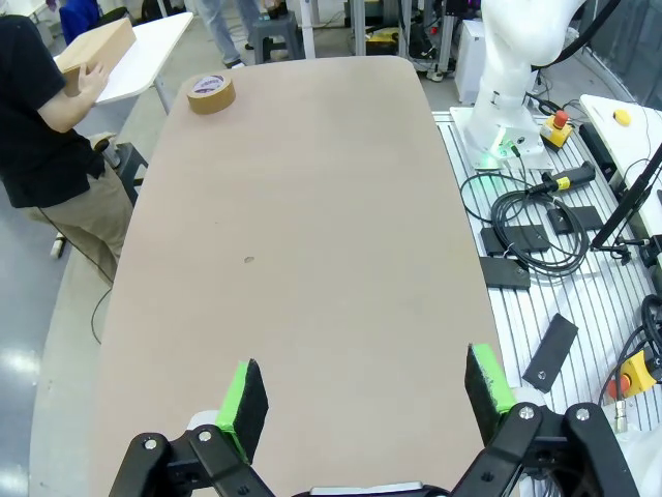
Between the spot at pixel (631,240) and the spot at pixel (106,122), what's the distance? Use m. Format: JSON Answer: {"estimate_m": 3.012}
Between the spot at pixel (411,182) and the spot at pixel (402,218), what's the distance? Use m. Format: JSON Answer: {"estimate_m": 0.082}
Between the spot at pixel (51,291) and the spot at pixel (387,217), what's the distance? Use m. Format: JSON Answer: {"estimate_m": 1.888}
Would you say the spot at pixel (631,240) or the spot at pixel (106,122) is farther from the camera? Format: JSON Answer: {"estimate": "spot at pixel (106,122)"}
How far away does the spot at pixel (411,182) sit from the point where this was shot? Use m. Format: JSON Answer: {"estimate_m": 0.640}
